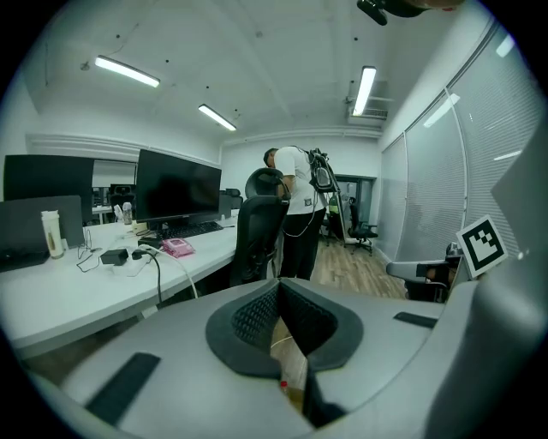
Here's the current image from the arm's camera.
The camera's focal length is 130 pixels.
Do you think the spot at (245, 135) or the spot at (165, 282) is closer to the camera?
The spot at (165, 282)
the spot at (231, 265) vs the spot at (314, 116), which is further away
The spot at (314, 116)
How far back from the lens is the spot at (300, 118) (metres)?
3.10 meters
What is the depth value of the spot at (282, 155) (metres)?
0.95 meters
